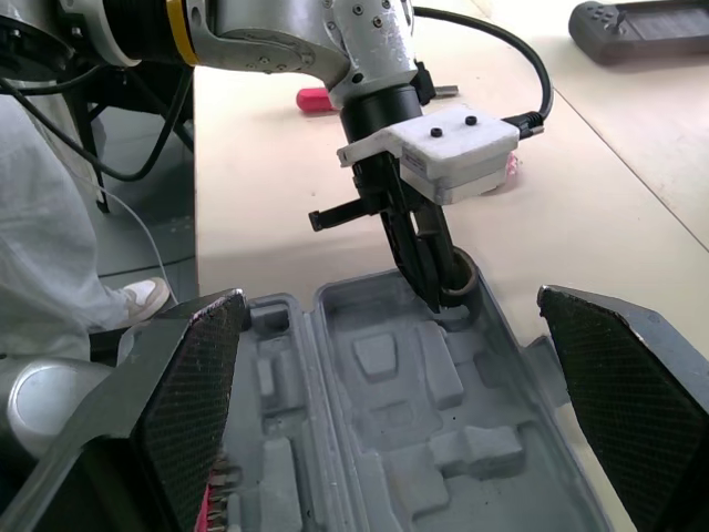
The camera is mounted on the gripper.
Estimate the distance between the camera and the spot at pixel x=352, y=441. 0.248 m
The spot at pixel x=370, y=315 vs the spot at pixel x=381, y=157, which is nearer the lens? the spot at pixel x=381, y=157
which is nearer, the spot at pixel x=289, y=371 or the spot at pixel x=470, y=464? the spot at pixel x=470, y=464
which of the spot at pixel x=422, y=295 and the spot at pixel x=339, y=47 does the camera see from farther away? the spot at pixel x=422, y=295
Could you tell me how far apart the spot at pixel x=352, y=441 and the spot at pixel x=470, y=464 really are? 0.066 m
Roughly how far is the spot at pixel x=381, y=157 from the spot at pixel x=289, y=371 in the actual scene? 0.145 m
